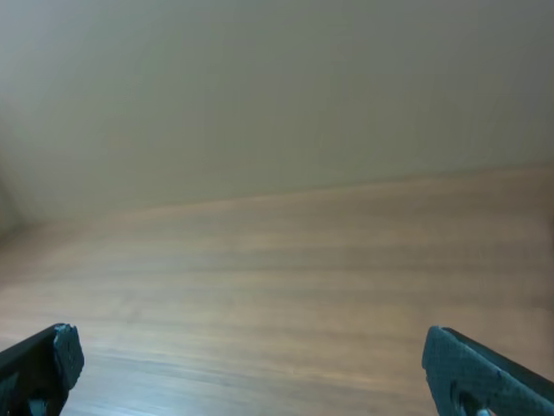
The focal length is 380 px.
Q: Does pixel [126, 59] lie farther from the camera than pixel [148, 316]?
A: Yes.
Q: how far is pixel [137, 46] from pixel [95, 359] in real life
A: 48.9 centimeters.
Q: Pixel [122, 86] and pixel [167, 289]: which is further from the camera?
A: Pixel [122, 86].
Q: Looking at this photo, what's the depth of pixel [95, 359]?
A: 41.0 centimeters.
